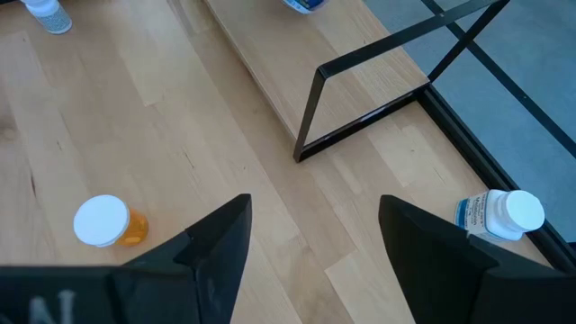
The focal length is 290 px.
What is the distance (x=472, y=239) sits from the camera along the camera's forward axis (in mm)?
70

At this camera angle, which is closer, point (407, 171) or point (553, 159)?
point (407, 171)

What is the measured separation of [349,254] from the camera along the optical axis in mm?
335

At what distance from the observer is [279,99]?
0.347 m

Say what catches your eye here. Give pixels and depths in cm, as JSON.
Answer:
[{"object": "white cap", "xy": [104, 220], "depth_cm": 26.0}, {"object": "white bottle", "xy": [499, 216], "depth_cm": 28.9}]

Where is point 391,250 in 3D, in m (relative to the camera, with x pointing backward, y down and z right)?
(-0.096, 0.030, 0.035)

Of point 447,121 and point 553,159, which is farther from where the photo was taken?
point 553,159

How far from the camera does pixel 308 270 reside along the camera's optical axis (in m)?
0.324

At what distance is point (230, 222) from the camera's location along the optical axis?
7.9 centimetres

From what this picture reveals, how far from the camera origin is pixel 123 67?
0.397 metres

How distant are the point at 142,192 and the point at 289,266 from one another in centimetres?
19.1

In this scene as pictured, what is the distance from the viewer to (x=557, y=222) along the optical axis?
49.36 inches

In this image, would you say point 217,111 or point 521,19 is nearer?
point 217,111

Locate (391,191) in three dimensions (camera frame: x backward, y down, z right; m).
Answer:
(-0.365, 0.039, 0.133)

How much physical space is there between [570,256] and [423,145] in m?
0.207

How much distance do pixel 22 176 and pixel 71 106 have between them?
0.100 meters

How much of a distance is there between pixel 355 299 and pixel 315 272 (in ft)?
0.169

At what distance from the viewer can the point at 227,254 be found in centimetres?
7.6
